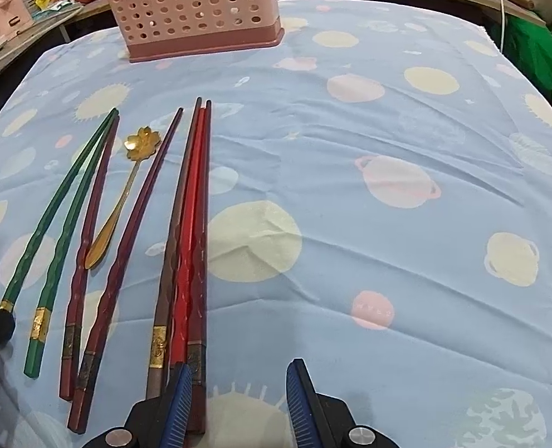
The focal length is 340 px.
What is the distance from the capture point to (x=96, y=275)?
171mm

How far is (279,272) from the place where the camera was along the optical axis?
16.2 centimetres

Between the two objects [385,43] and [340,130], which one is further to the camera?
[385,43]

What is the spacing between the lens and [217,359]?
0.137 meters

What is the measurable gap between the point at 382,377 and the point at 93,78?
430 mm

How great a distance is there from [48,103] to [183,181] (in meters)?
0.287

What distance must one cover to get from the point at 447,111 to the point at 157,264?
23.9cm

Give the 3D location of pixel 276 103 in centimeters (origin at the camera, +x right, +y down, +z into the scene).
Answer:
(0.2, -9.3, 25.6)

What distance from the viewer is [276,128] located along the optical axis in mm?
235

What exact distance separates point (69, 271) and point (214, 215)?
0.093 m

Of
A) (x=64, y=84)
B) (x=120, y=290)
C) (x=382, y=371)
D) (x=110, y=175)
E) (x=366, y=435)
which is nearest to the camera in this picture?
(x=366, y=435)

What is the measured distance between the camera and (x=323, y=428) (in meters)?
0.076

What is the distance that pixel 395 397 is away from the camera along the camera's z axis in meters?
0.121

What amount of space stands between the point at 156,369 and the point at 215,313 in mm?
37

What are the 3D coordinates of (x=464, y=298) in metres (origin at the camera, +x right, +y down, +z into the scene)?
(0.092, 0.032, 0.146)

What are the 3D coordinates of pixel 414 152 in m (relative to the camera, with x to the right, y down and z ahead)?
(0.090, -0.050, 0.211)

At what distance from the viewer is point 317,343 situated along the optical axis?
0.139 meters

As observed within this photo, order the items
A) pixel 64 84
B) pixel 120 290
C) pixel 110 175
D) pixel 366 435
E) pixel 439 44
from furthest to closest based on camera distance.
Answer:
pixel 64 84, pixel 439 44, pixel 110 175, pixel 120 290, pixel 366 435

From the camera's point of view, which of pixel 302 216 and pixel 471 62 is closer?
pixel 302 216

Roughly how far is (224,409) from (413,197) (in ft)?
0.488

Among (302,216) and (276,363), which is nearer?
(276,363)

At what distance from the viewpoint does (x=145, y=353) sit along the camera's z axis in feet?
0.462

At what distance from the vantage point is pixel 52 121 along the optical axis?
0.305 m
